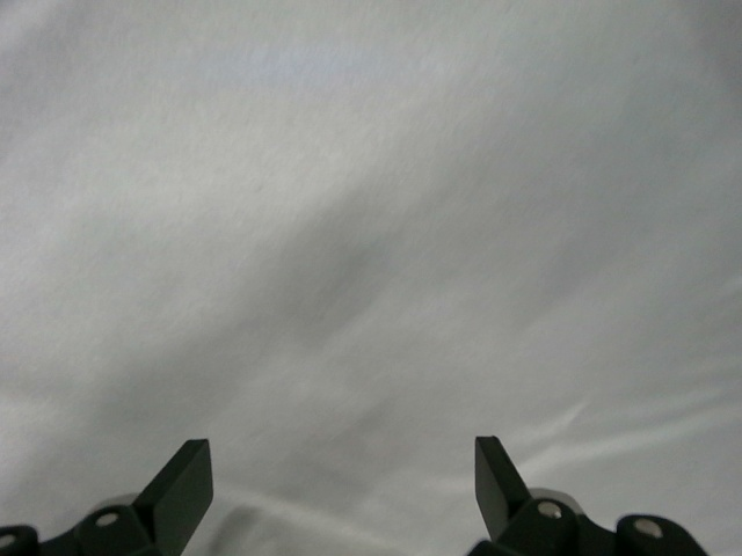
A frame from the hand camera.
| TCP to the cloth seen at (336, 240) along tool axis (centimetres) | 4.3 |
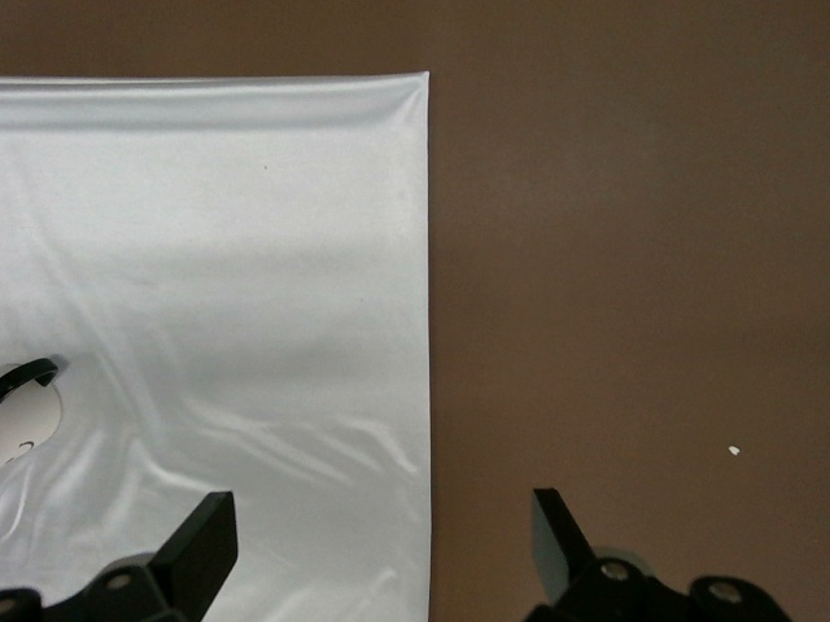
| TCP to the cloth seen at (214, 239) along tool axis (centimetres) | 32.5 |
